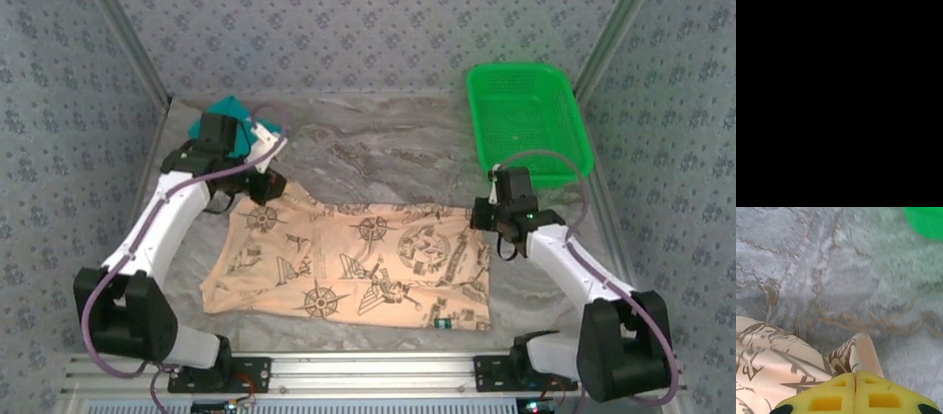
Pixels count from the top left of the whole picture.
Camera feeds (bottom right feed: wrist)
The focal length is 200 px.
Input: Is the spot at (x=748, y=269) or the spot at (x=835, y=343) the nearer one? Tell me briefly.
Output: Going with the spot at (x=835, y=343).
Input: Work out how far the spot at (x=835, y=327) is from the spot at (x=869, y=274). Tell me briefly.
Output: It's about 6.0 cm.
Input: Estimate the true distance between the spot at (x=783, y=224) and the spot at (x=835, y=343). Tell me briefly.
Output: Estimated: 14.1 cm.
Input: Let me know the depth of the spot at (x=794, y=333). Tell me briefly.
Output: Approximately 19.7 cm.
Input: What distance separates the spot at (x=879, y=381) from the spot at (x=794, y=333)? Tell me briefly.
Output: Around 13.1 cm, point to point.
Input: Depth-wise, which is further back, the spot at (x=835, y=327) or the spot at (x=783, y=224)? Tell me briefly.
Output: The spot at (x=783, y=224), it's more distant.
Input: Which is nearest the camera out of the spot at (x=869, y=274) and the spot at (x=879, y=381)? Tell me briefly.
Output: The spot at (x=879, y=381) is closer.
